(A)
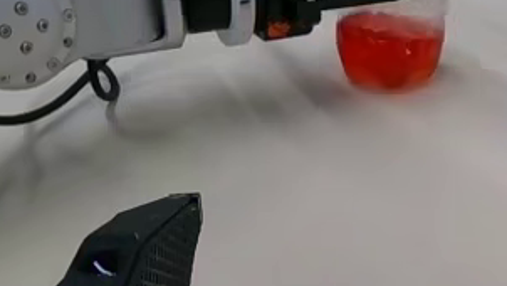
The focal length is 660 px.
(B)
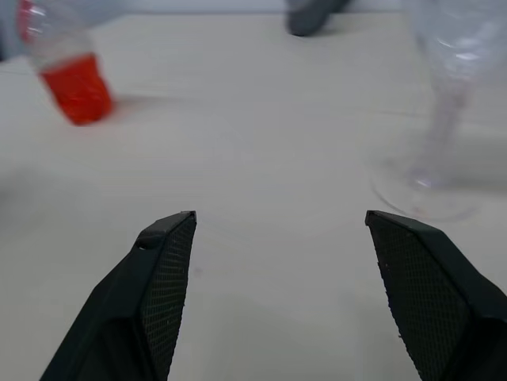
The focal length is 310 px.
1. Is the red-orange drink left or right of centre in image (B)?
Left
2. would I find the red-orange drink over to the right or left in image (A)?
Right
